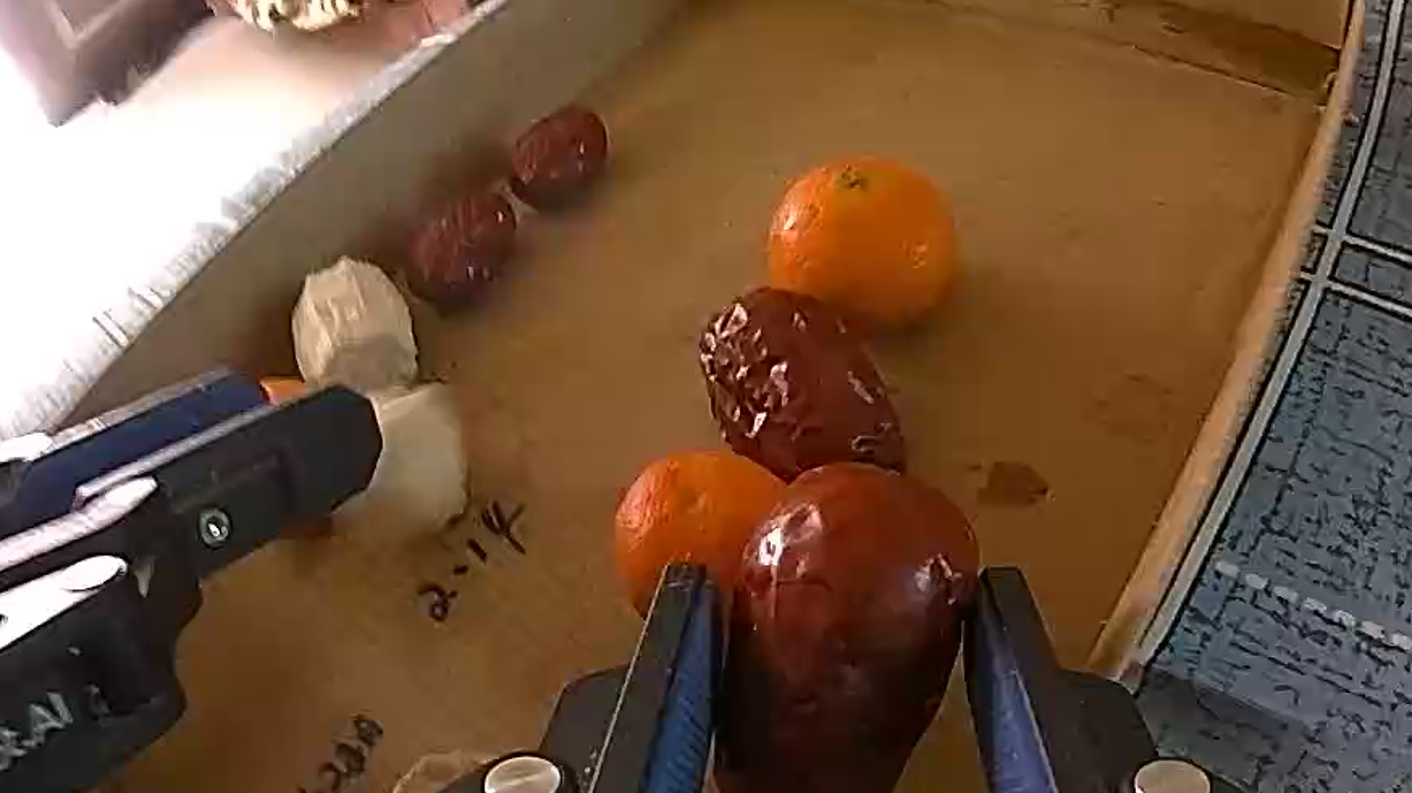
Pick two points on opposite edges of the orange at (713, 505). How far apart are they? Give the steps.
Actual size ≈ 2.8 cm
Endpoints: (614, 550), (777, 478)
Size in pixels = √((777 − 614)² + (550 − 478)²) = 178 px
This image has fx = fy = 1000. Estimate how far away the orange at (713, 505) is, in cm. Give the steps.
Distance = focal length × actual size / size in pixels = 1000 × 2.8 / 178 = 15.7 cm
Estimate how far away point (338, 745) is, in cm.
15.3
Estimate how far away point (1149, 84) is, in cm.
23.6
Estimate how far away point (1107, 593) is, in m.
0.15
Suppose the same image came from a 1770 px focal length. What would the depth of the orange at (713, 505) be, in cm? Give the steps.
Distance = focal length × actual size / size in pixels = 1770 × 2.8 / 178 = 27.8 cm
